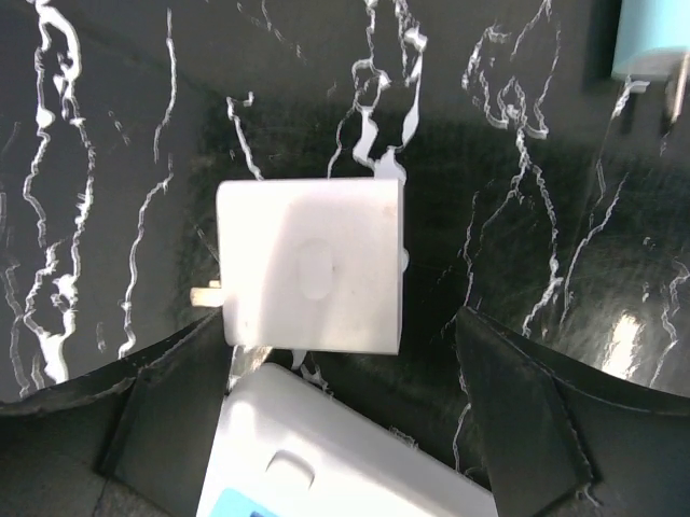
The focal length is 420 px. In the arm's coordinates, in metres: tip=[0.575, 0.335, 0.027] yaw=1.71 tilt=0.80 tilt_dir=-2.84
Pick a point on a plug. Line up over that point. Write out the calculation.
Plug: at (313, 267)
Going straight down, the gripper lands at: (344, 318)
Gap right in the picture ≈ -0.005 m
Gap up in the picture ≈ 0.020 m
Picture right, in the arm's axes = (cos(yaw), sin(yaw)) = (cos(1.71), sin(1.71)) = (-0.139, 0.990)
Picture up, in the arm's axes = (-sin(yaw), cos(yaw)) = (-0.990, -0.139)
Move = gap right × picture right + gap up × picture up = -0.005 × (-0.139, 0.990) + 0.020 × (-0.990, -0.139) = (-0.019, -0.008) m
Goal = tip + move = (0.575, 0.335) + (-0.019, -0.008) = (0.556, 0.327) m
Distance to move = √((-0.019)² + (-0.008)²) = 0.021 m
Lined up before moving (within 0.02 m)? 0.021 ≥ 0.02, so no
